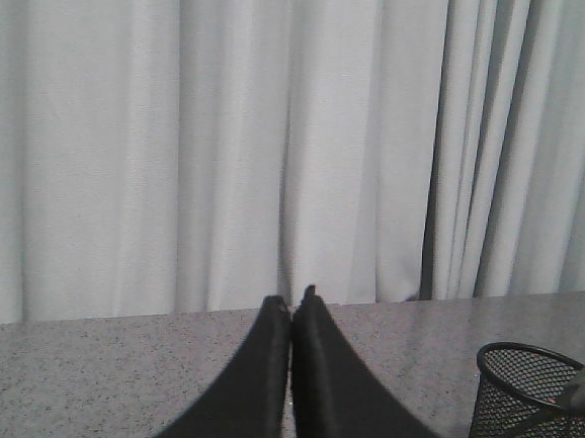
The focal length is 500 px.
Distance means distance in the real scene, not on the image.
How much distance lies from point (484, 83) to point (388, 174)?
0.629ft

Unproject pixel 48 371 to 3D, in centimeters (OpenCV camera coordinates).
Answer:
(-21.6, 13.5, 45.6)

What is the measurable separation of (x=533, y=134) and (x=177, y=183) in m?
0.540

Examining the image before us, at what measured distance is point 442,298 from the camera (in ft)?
2.593

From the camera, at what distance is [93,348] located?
0.503m

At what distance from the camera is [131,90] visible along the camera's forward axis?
50.1cm

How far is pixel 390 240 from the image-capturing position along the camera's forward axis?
751 millimetres

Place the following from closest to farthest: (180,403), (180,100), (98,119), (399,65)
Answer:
(180,403) < (98,119) < (180,100) < (399,65)

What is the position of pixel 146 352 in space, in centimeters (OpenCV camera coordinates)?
(-14.5, 13.2, 50.7)

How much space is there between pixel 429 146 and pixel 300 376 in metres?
0.670

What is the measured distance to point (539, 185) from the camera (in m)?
0.815

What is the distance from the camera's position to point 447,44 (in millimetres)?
691

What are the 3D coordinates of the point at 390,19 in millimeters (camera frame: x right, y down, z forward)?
(131, -267, 656)

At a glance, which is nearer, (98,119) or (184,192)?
(98,119)

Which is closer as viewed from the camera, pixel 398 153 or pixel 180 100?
pixel 180 100

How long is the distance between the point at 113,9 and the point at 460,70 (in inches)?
18.17

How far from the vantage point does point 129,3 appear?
1.601ft

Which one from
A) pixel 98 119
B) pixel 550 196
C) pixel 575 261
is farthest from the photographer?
pixel 575 261

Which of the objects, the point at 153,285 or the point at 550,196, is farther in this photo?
the point at 550,196

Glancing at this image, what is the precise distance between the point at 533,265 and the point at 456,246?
179 millimetres

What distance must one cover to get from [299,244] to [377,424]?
1.927ft

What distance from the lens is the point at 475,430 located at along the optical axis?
372mm

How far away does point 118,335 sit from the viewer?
0.532 metres
